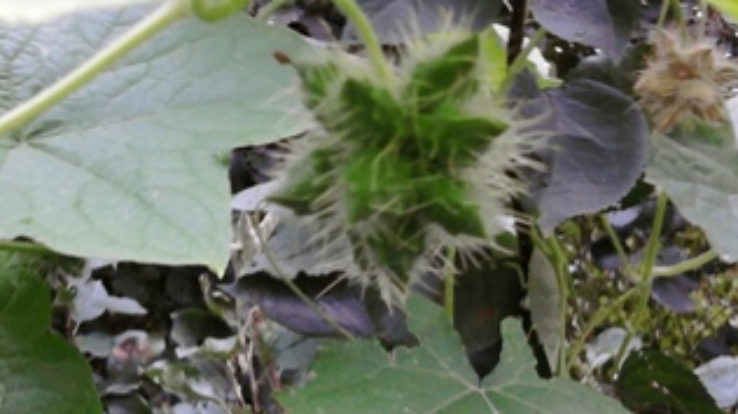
Question: Guess how far the large green leaf near [85, 141] is from the lens. [mm]
Answer: 211

Question: How far from the camera would you say the spiky green seed pod near [405, 160] is in mm?
Answer: 186

Question: For this image, determine the depth of the spot at pixel [66, 373]. [mm]
Answer: 233

Question: What is the depth value of the spot at pixel [190, 167] in mm?
Answer: 202

Question: In the actual world, the large green leaf near [85, 141] is how far from the spiky green seed pod near [405, 160] in mm?
Answer: 52

